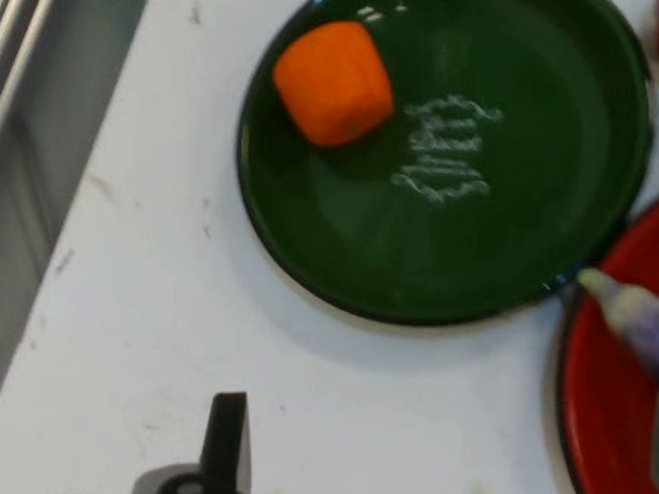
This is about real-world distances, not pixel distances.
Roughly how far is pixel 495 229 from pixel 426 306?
59 mm

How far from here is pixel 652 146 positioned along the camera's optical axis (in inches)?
18.61

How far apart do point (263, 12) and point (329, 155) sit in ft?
0.39

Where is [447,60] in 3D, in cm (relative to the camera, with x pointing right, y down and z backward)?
(6.9, -10.9, -54.1)

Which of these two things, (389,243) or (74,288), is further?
(74,288)

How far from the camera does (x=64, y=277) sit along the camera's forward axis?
0.57 meters

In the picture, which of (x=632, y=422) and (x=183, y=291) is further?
(x=183, y=291)

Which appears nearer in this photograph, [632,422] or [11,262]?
[632,422]

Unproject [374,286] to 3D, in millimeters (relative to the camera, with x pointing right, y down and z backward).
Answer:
(25, 22, -504)

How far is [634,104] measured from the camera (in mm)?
485

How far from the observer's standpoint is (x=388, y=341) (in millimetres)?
503

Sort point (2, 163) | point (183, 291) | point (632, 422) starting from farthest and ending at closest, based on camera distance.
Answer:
point (2, 163) → point (183, 291) → point (632, 422)

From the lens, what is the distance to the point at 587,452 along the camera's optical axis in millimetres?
430

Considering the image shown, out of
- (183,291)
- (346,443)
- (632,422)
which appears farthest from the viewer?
(183,291)

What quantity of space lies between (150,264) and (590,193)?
0.26 m

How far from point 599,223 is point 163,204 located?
259mm

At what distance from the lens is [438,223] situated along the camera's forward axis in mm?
514

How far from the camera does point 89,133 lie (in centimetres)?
94.4

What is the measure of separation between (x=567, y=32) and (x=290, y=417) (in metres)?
0.26

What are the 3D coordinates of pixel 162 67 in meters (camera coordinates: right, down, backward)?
(-0.110, -0.119, -0.599)

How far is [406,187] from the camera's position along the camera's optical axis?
526 millimetres

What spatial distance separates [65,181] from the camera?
92.5 centimetres

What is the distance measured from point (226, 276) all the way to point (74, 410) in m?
0.12
